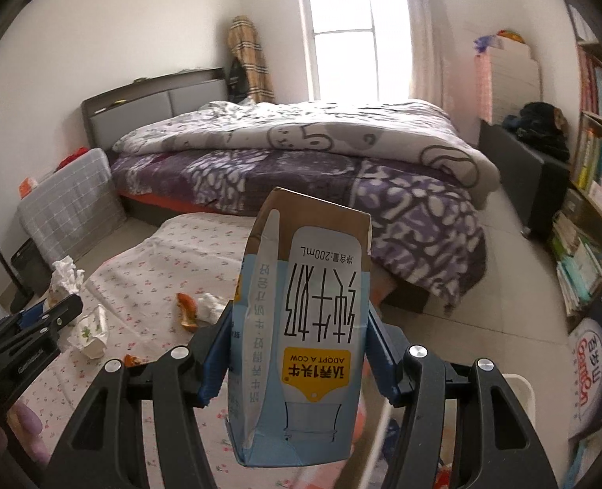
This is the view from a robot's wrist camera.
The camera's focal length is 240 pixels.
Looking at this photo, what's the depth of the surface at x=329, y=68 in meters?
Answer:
2.09 metres
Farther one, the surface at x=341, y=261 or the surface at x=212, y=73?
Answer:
The surface at x=212, y=73
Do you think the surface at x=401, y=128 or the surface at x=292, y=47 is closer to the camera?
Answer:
The surface at x=401, y=128
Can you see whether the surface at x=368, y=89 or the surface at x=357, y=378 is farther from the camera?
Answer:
The surface at x=368, y=89
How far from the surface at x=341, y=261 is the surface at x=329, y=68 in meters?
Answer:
2.75 metres
